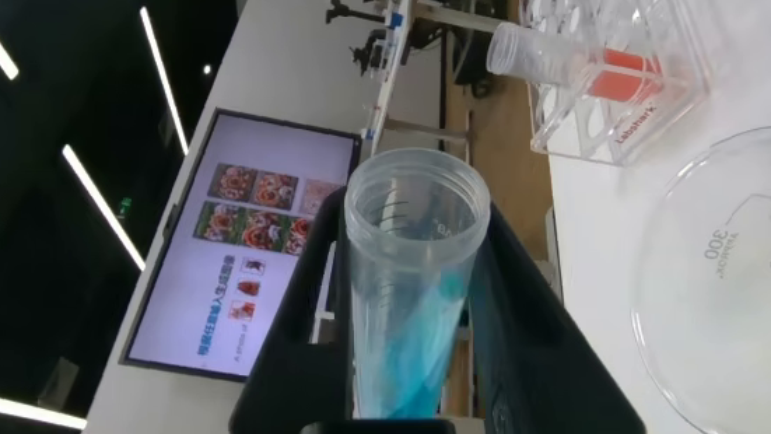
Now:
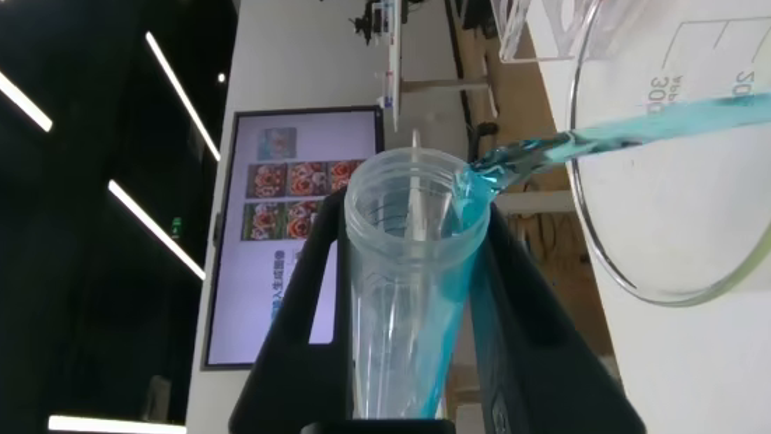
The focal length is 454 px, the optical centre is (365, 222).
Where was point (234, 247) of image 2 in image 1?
[184, 242]
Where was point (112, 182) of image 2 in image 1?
[67, 147]
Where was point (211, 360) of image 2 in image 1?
[133, 354]
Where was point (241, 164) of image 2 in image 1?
[210, 161]
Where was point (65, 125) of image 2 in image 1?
[31, 79]
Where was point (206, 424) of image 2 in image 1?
[110, 421]
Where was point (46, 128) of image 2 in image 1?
[11, 75]
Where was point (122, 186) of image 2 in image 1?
[77, 153]
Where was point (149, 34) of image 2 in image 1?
[144, 9]
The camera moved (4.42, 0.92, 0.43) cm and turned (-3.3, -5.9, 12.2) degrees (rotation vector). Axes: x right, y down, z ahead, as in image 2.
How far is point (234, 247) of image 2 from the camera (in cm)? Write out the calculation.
Match in image 1: (184, 242)
Lens distortion: small
Corrected for the turn = (184, 242) rotated by (3.3, 5.9, -12.2) degrees = (242, 247)
Parallax in x = 242 - 234 = 8 px, too small to triangulate
Depth by eye ~ 302.8 cm
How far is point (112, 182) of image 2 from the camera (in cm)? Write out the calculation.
Match in image 1: (67, 147)
Lens distortion: small
Corrected for the turn = (67, 147) rotated by (3.3, 5.9, -12.2) degrees = (117, 182)
Parallax in x = 117 - 112 = 5 px, too small to triangulate
Depth by eye ~ 469.6 cm
